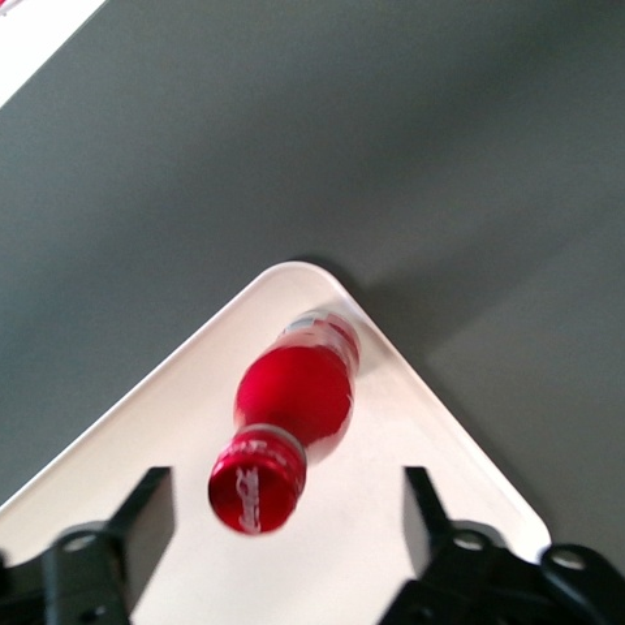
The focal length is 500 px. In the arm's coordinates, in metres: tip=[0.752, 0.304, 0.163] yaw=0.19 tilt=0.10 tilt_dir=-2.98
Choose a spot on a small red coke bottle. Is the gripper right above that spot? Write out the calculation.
Small red coke bottle: pixel (294, 400)
Where the gripper would land: (281, 485)
Gap right in the image ≈ -0.001 m
Gap up in the image ≈ 0.017 m
Image right, in the arm's axes = (cos(yaw), sin(yaw)) = (cos(0.19), sin(0.19)) = (0.982, 0.189)
Image up, in the arm's axes = (-sin(yaw), cos(yaw)) = (-0.189, 0.982)
Move = gap right × image right + gap up × image up = -0.001 × (0.982, 0.189) + 0.017 × (-0.189, 0.982) = (-0.004, 0.017) m
Target = tip + move = (0.752, 0.304) + (-0.004, 0.017) = (0.748, 0.321) m
Distance to move = √((-0.004)² + 0.017²) = 0.017 m
Lined up (within 0.02 m)? 0.017 < 0.02, so yes
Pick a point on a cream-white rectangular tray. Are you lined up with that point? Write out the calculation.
Cream-white rectangular tray: pixel (335, 567)
Where the gripper would land: (281, 485)
Gap right in the image ≈ 0.005 m
Gap up in the image ≈ -0.140 m
Image right, in the arm's axes = (cos(yaw), sin(yaw)) = (cos(0.19), sin(0.19)) = (0.982, 0.189)
Image up, in the arm's axes = (-sin(yaw), cos(yaw)) = (-0.189, 0.982)
Move = gap right × image right + gap up × image up = 0.005 × (0.982, 0.189) + (-0.140) × (-0.189, 0.982) = (0.031, -0.137) m
Target = tip + move = (0.752, 0.304) + (0.031, -0.137) = (0.783, 0.167) m
Distance to move = √(0.031² + (-0.137)²) = 0.140 m
Lined up (within 0.02 m)? 0.140 ≥ 0.02, so no
